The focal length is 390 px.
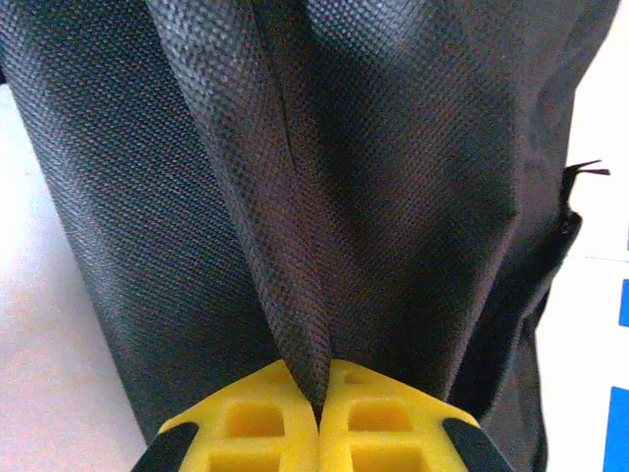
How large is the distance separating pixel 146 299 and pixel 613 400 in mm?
856

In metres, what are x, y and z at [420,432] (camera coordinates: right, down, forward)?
(0.017, 0.031, 0.060)

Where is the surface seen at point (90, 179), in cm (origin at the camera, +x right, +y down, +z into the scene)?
(-4.4, -1.1, 7.5)

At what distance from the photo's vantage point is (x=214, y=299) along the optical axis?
8.7 centimetres

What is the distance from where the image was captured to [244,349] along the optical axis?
0.09 metres

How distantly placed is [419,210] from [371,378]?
0.130 ft

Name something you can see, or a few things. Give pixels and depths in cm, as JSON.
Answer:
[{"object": "student bag", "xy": [413, 198], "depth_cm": 9.0}]

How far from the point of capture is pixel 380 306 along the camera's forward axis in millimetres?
100

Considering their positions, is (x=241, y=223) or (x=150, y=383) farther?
(x=150, y=383)

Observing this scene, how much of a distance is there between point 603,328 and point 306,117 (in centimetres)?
86.9

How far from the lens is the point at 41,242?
10.7cm

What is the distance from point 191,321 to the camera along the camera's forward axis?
8.7cm

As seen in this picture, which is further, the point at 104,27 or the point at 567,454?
the point at 567,454

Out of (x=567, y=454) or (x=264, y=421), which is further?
(x=567, y=454)

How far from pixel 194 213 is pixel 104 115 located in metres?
0.03

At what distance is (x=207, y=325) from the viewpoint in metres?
0.09

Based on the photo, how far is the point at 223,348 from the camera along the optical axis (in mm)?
92

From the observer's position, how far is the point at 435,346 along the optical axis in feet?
0.33
